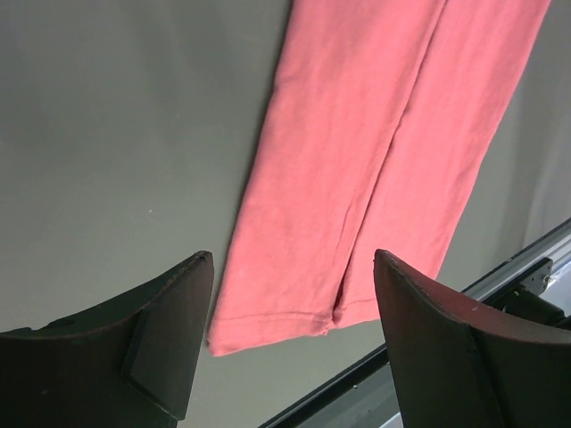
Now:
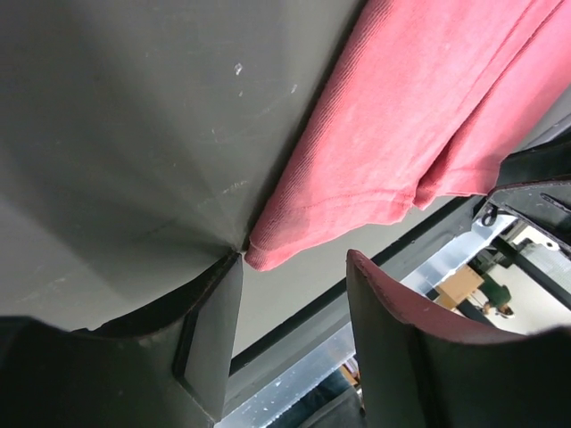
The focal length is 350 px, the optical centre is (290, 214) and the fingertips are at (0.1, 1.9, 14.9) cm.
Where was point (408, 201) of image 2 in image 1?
[326, 320]
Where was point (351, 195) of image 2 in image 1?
[269, 314]
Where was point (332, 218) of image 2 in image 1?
[259, 327]
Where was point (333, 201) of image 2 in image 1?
[254, 317]
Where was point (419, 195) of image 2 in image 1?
[335, 316]
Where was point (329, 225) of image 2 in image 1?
[259, 332]
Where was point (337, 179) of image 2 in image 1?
[251, 305]
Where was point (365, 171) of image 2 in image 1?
[273, 300]
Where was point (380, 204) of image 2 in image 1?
[300, 321]
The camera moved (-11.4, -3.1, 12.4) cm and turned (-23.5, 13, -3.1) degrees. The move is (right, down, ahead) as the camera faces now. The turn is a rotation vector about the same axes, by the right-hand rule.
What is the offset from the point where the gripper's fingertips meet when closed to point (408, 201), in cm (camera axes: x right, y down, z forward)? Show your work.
Match in image 1: (326, 320)
Lens distortion: small
Without the rotation = (326, 320) rotated by (23.5, -13, 3.1) degrees = (244, 172)
Disparity in x = 244 - 408 = -164 px
Pixels from centre = 244 - 290 = -46 px
Depth = (focal length × move right - pixels from centre × move ahead) / disparity = (350 × (-11.4) - (-46) × 12.4) / (-164) = (-3990 - (-570.4)) / (-164) = -3419.6 / (-164) = 20.9 cm
Right of the camera = (x - centre x) × depth / focal length = (408 - 290) × 20.9 / 350 = 7.0 cm
Down from the camera = (y - centre y) × depth / focal length = (201 - 214) × 20.9 / 350 = -0.8 cm
From the fingertips = (right, down, depth) - fingertips = (7.0, -0.8, 20.9) - (0.1, 1.9, 14.9) = (6.9, -2.7, 6.0) cm
Is that point where the fingertips would close? no
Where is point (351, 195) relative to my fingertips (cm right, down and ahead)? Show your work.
Match in image 1: (269, 314)
Lens distortion: small
Without the rotation = (269, 314) rotated by (23.5, -13, 3.1) degrees = (186, 165)
Disparity in x = 186 - 351 = -165 px
Pixels from centre = 186 - 290 = -104 px
Depth = (focal length × move right - pixels from centre × move ahead) / disparity = (350 × (-11.4) - (-104) × 12.4) / (-165) = (-3990 - (-1289.6)) / (-165) = -2700.4 / (-165) = 16.4 cm
Right of the camera = (x - centre x) × depth / focal length = (351 - 290) × 16.4 / 350 = 2.9 cm
Down from the camera = (y - centre y) × depth / focal length = (195 - 214) × 16.4 / 350 = -0.9 cm
From the fingertips = (right, down, depth) - fingertips = (2.9, -0.9, 16.4) - (0.1, 1.9, 14.9) = (2.8, -2.8, 1.5) cm
Is that point where the fingertips would close? no
